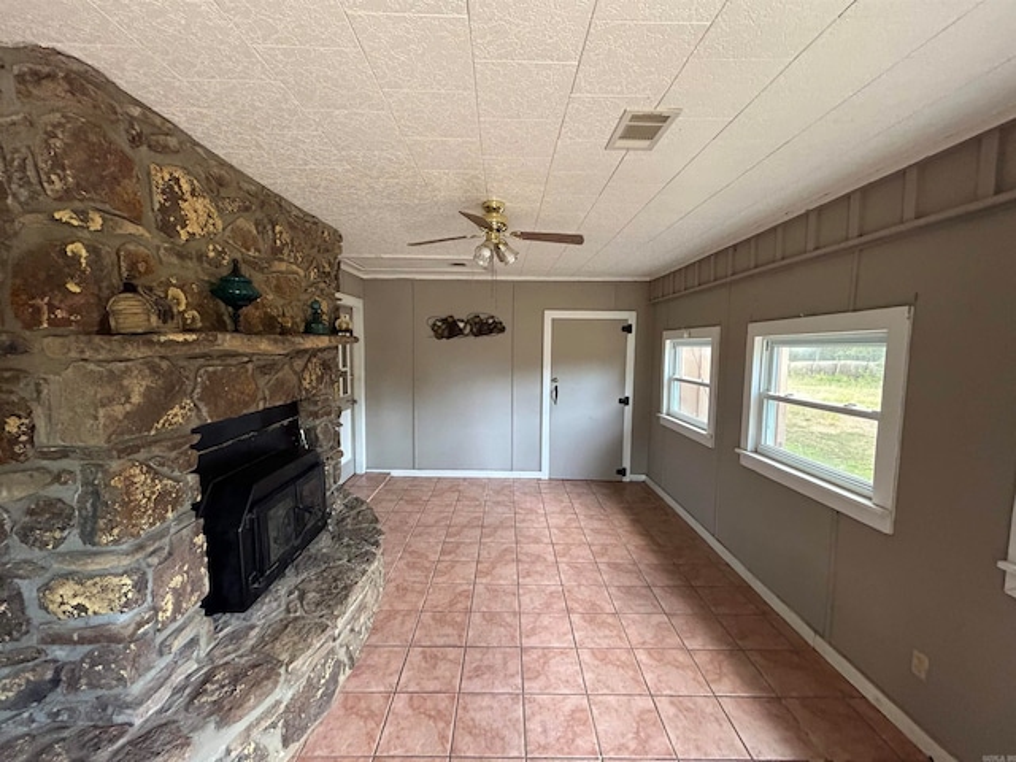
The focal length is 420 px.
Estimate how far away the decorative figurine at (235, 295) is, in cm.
158.3
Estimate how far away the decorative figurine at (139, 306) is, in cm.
115.6
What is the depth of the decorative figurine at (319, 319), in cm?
228.7
